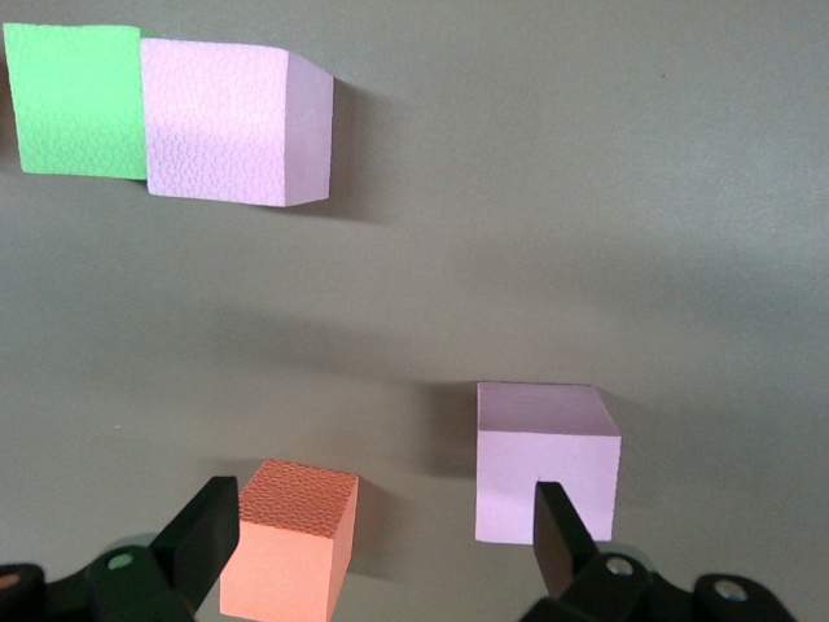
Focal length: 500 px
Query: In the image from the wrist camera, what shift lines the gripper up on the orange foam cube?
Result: left by 6cm / down by 8cm
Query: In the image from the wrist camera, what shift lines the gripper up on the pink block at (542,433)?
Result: right by 7cm / up by 0cm
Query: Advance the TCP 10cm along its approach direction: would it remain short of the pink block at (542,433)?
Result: nope
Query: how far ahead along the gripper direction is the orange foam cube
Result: 9cm
